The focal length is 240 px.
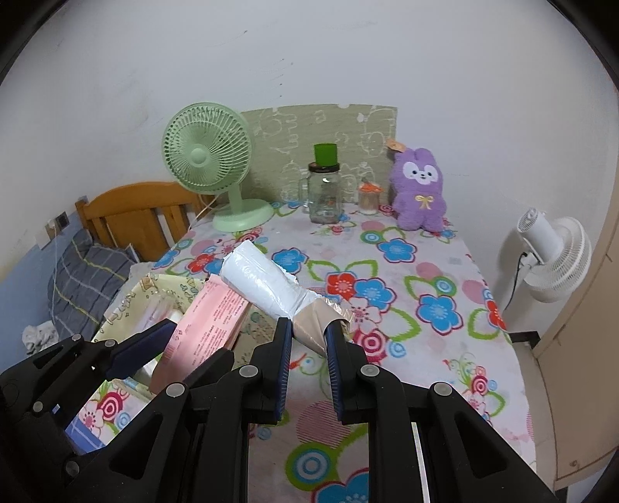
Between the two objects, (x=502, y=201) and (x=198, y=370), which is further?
(x=502, y=201)

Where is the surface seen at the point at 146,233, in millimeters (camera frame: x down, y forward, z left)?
(-133, 832, 681)

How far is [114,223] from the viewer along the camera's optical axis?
0.84 m

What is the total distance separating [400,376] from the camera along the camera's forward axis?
25.0 cm

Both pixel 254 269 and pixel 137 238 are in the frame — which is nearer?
pixel 254 269

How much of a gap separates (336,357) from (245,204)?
62.5 centimetres

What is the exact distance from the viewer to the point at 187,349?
122 millimetres

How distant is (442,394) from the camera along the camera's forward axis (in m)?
0.06

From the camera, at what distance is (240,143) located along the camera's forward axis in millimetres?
419

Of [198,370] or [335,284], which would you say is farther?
[335,284]

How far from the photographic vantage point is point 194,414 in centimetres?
6.2

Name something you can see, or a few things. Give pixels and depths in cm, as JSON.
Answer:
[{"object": "white plastic-wrapped roll", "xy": [263, 283], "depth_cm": 13.6}, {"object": "flowered table", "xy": [426, 279], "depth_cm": 38.3}]

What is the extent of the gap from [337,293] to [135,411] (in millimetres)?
354

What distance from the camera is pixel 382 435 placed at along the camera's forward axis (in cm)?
4.8

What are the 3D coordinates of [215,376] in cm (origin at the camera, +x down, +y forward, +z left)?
(5.5, 10.3, 4.6)

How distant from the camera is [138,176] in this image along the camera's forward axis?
0.70m

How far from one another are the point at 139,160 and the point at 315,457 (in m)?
0.99

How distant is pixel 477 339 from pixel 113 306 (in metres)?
0.81
